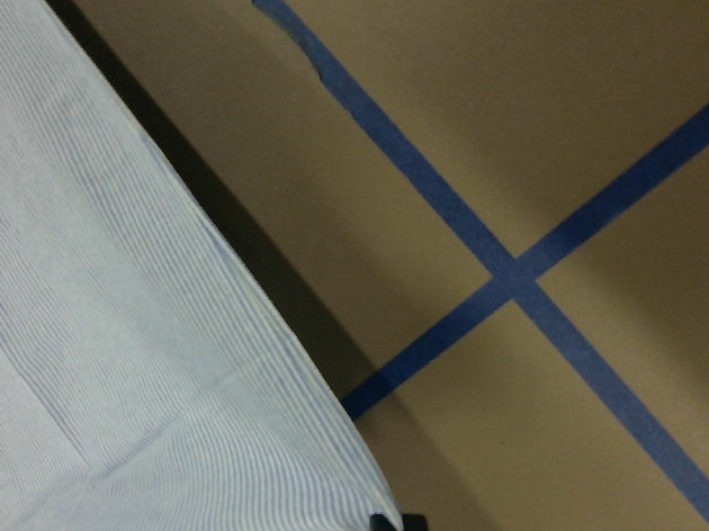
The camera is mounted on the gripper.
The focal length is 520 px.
Q: What's the depth of the surface at 357,232 in this frame?
A: 199 millimetres
Q: Could you tell me how far apart the surface at 283,143 and the surface at 352,163 really are?
A: 30 millimetres
Q: Estimate the distance between the camera and the surface at 365,483.
A: 171 millimetres
